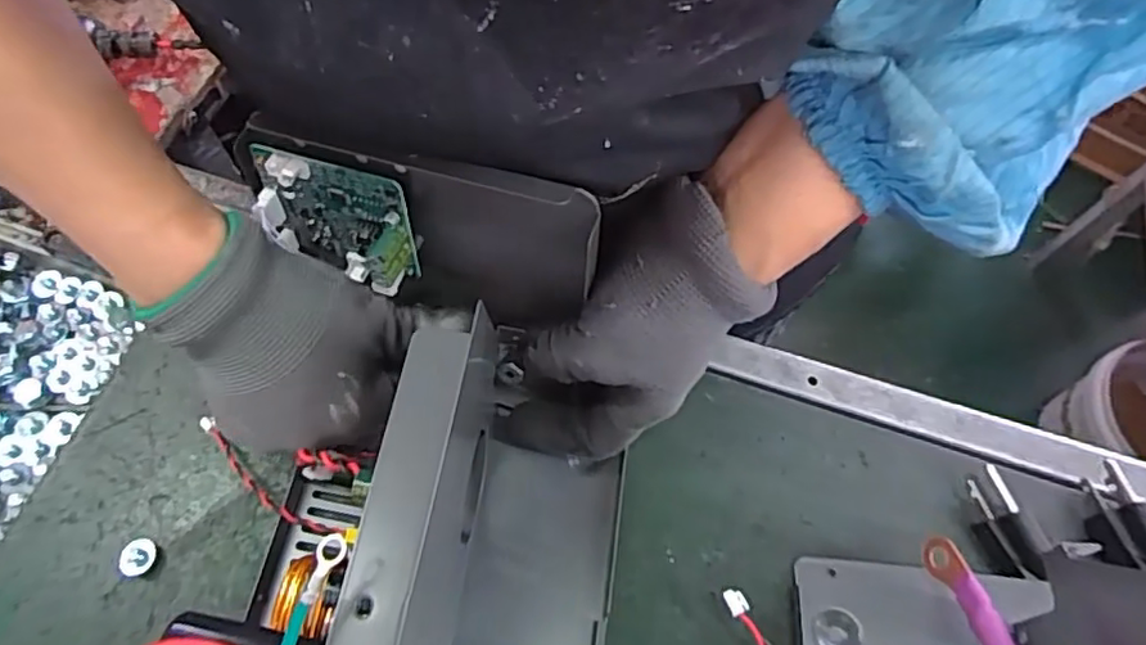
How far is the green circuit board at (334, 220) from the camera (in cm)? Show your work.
Edges: (248, 146), (420, 274)
Physical span ≈ 9.2 cm
Apparent span = √((420 − 248)² + (274 − 146)²) = 214 px
Focal length ≈ 730 px
Distance from the camera = focal length × physical span / apparent span = 730 × 9.2 / 214 = 31.4 cm
